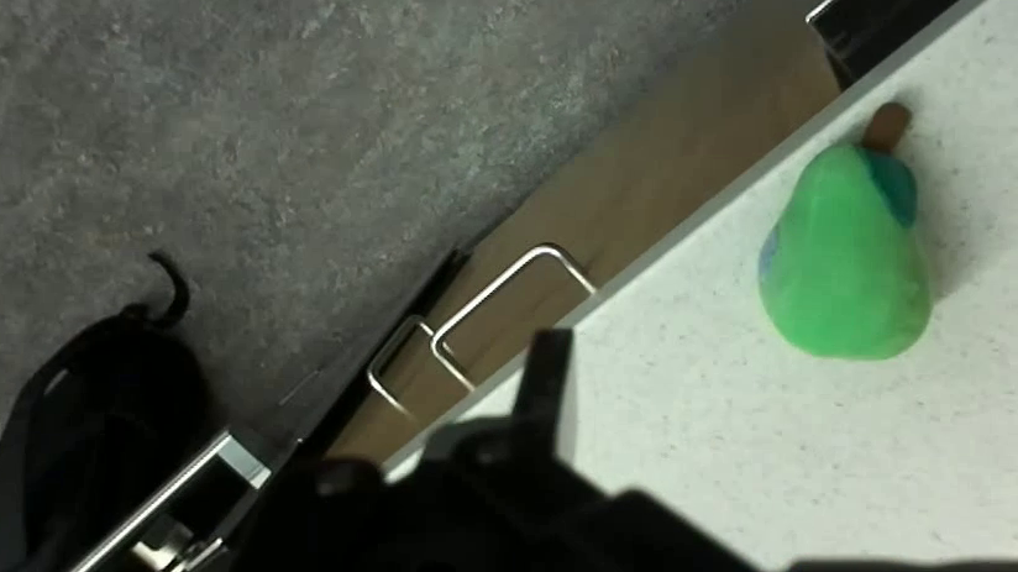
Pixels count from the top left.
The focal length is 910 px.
<question>length the green toy please
Give it in cm.</question>
<answer>Roughly 7.4 cm</answer>
<question>Determine the physical width of the green toy. Give it in cm.</question>
<answer>Roughly 5.3 cm</answer>
